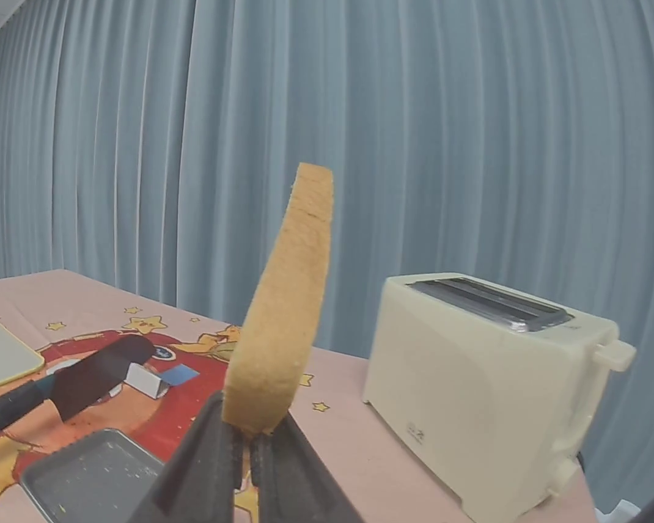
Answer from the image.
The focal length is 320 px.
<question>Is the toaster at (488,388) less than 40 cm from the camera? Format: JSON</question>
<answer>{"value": true}</answer>
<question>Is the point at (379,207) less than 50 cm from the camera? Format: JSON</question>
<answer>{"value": false}</answer>
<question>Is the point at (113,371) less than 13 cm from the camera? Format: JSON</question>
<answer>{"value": false}</answer>
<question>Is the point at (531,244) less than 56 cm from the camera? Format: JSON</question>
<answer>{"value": false}</answer>
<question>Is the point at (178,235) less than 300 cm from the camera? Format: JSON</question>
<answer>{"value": true}</answer>
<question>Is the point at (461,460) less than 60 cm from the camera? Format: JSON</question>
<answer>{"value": true}</answer>
